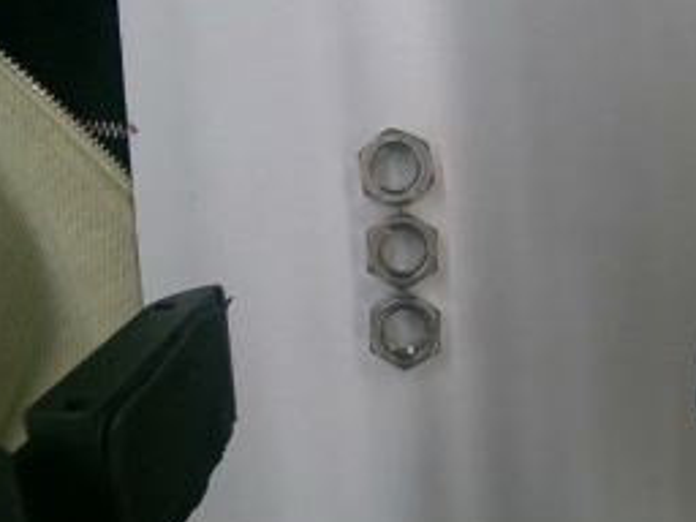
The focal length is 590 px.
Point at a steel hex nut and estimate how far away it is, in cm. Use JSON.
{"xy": [403, 229], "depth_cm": 18.1}
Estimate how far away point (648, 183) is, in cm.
18.1
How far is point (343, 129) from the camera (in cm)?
18.1
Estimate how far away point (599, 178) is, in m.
0.181
